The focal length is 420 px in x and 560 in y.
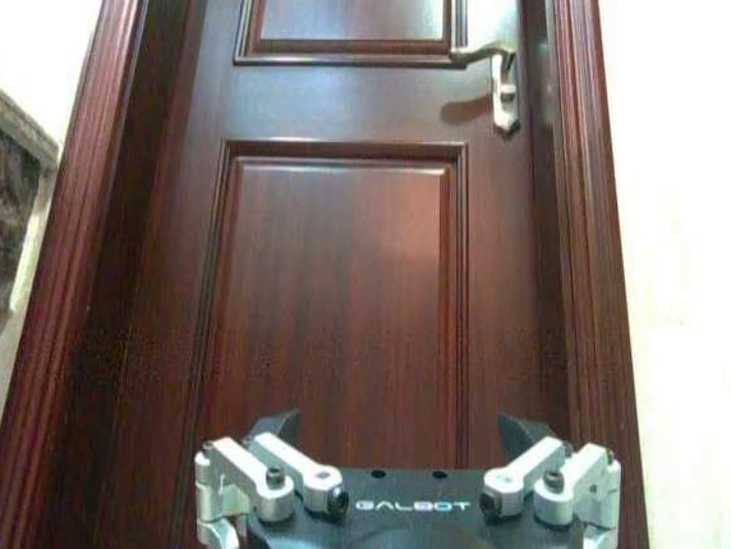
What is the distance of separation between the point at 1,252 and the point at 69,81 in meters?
0.248

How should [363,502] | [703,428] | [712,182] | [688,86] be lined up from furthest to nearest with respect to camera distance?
[688,86], [712,182], [703,428], [363,502]

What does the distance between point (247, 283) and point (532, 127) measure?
0.537 metres

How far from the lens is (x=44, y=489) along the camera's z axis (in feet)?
1.836

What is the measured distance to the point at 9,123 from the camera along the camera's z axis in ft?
1.893

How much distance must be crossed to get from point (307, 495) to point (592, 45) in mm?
703

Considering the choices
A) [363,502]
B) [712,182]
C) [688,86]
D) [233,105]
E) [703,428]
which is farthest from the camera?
[233,105]

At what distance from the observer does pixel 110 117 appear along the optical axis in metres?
0.682

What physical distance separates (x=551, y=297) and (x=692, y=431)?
209 millimetres

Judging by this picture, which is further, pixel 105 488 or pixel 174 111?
pixel 174 111

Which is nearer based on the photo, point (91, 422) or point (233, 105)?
point (91, 422)

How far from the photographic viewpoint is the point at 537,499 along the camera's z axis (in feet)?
0.408

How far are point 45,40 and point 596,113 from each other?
0.932 meters

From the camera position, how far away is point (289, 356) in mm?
682

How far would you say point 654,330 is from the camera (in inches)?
21.24

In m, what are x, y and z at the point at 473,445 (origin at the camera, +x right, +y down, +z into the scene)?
(0.165, 0.196, 0.622)

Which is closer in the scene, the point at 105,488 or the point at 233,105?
the point at 105,488

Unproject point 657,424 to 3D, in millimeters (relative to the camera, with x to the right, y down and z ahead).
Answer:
(372, 143, 510)

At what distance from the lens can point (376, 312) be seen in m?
0.687

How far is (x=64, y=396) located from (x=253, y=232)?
0.326m

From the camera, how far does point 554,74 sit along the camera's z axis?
2.148 ft

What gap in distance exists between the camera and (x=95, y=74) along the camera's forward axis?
0.705 meters

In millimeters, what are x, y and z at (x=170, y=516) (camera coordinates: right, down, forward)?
(-298, 278, 637)
